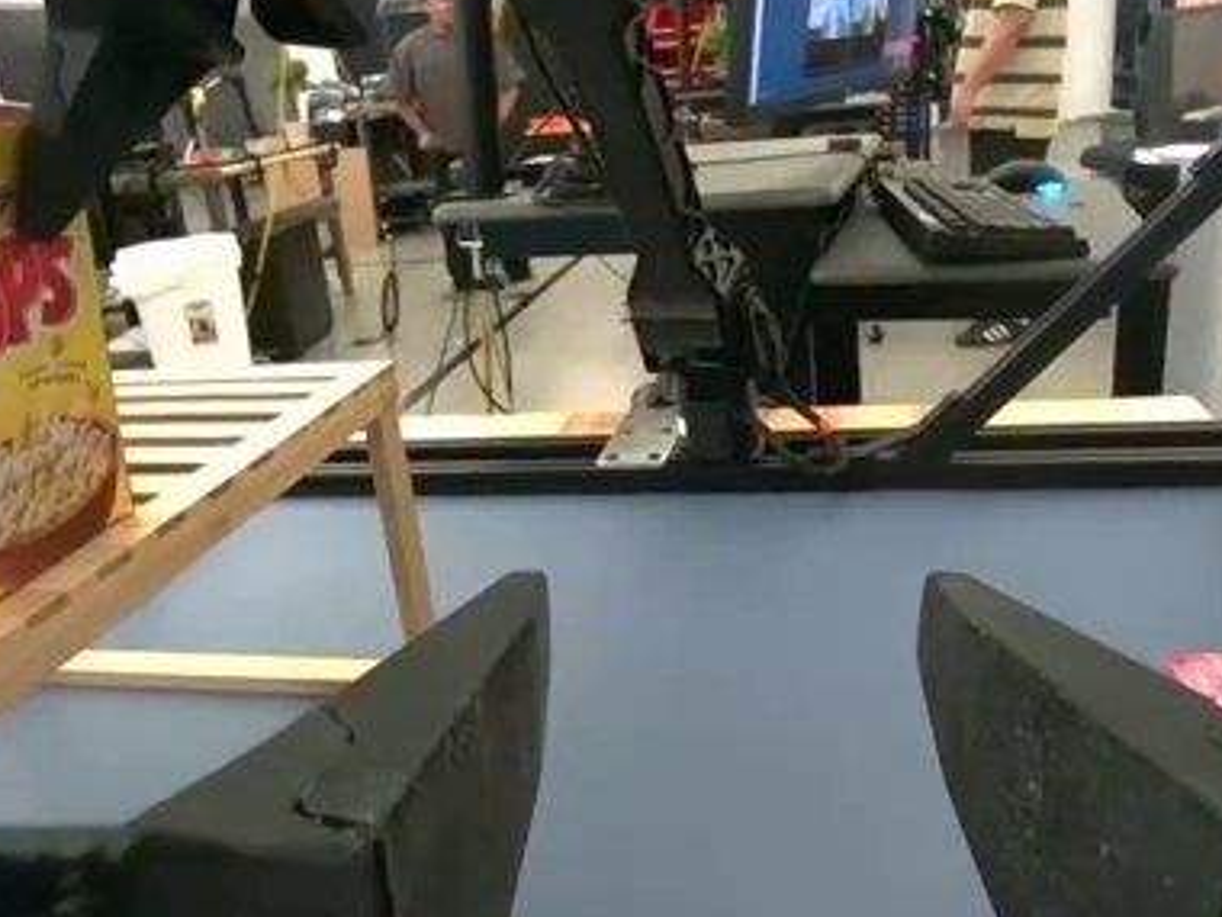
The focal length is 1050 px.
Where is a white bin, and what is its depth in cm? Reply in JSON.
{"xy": [172, 275], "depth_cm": 397.2}
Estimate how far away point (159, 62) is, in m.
0.287
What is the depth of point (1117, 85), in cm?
464.0
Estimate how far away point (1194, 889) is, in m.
0.062
